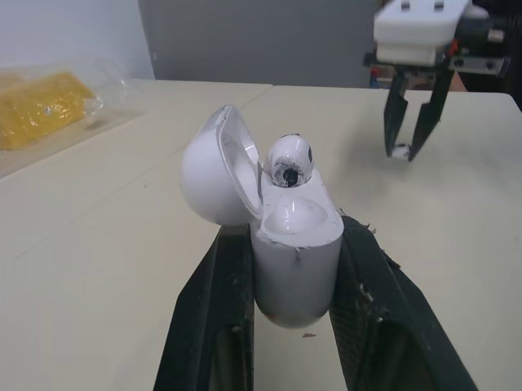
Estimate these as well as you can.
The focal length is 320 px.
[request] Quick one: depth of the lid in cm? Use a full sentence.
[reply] From the lens, the lid is about 6.7 cm away.
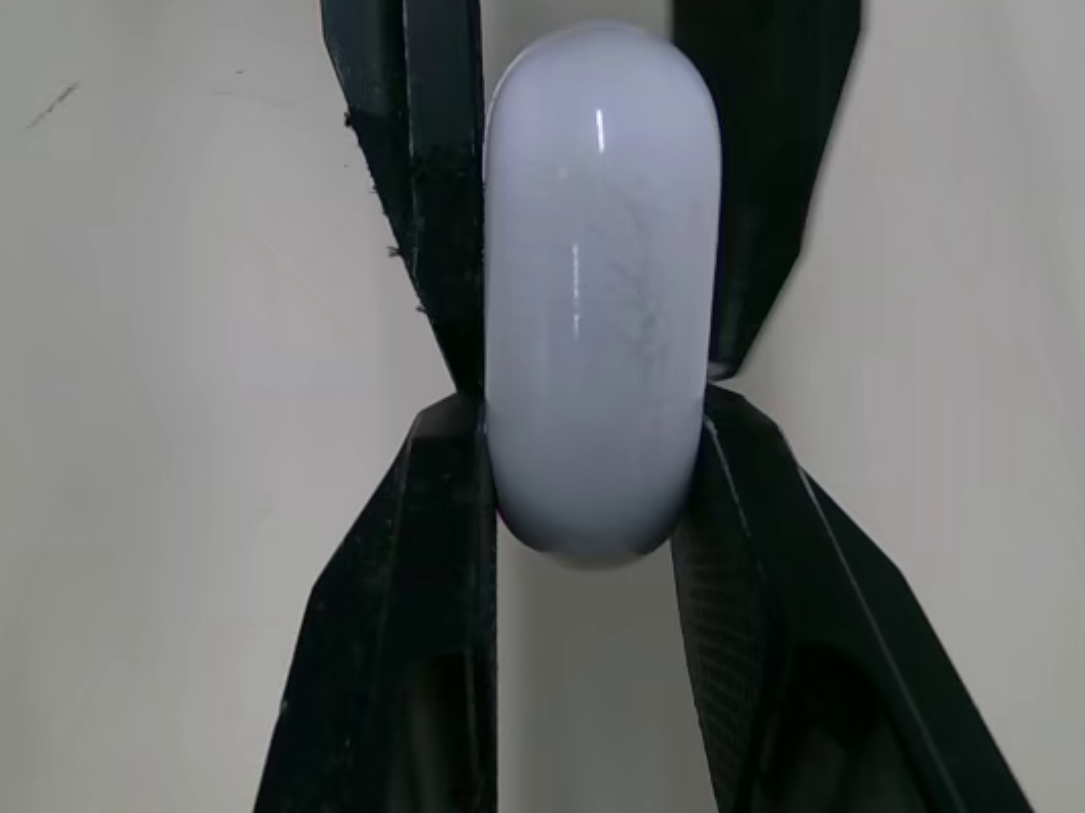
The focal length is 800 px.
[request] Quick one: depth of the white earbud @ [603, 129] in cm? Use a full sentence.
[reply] From the lens, the white earbud @ [603, 129] is about 6.8 cm away.
